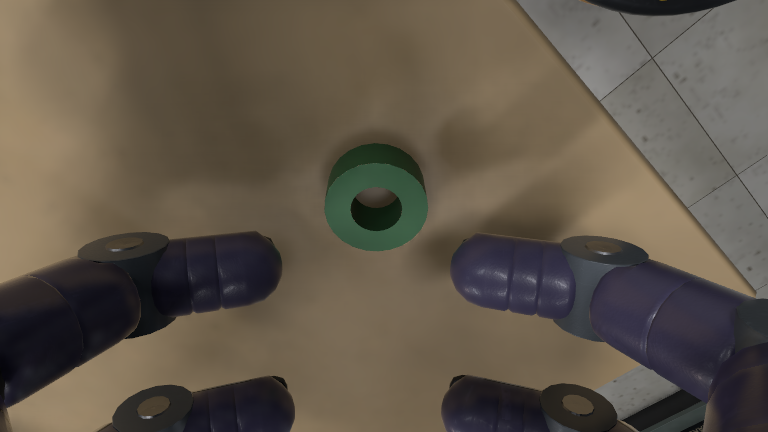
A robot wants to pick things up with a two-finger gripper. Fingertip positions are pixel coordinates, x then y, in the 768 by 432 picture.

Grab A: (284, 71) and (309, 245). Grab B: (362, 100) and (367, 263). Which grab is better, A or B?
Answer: B

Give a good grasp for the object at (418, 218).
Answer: [[292, 191], [460, 190]]

